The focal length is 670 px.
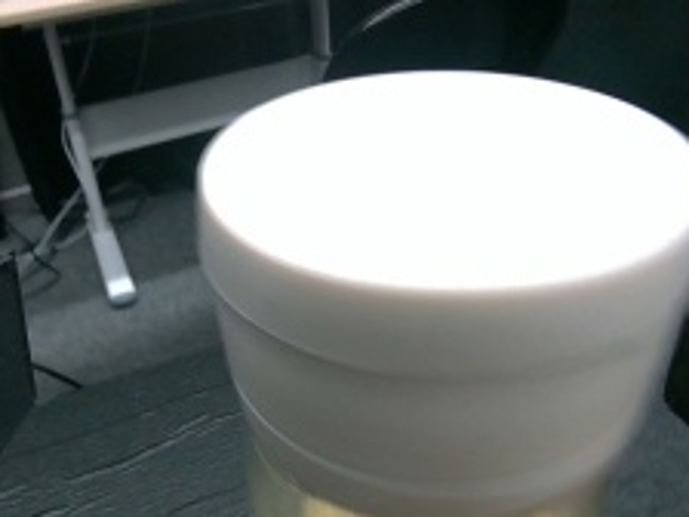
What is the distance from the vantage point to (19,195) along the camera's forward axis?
212.2cm

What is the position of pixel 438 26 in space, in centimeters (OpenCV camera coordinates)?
(15.4, -38.9, 113.7)

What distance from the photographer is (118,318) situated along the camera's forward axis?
5.430ft

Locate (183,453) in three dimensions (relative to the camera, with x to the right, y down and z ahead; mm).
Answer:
(-115, 138, 461)

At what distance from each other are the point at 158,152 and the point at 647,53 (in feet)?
4.85

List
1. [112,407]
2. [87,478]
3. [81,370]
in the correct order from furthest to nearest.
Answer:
[81,370], [112,407], [87,478]

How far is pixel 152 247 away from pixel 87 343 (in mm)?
439

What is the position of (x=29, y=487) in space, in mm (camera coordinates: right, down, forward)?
(-216, 157, 436)

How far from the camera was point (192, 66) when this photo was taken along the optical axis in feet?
7.09

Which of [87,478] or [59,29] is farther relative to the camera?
[59,29]

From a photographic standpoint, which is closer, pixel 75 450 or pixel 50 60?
pixel 75 450

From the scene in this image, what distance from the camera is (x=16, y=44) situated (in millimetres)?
1900

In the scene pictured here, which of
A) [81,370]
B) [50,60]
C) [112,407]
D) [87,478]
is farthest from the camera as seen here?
[50,60]

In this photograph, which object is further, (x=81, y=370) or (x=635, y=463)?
(x=81, y=370)

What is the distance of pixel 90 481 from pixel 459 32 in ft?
3.19

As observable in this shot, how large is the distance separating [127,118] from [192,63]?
407 mm

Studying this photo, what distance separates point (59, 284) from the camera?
1.78 m

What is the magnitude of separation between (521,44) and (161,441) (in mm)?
1026

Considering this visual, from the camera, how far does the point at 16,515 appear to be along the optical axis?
1.367ft

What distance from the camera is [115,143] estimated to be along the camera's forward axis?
1861 millimetres

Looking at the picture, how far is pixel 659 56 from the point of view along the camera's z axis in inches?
52.57

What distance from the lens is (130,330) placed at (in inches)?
63.34

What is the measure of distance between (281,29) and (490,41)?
47.40 inches
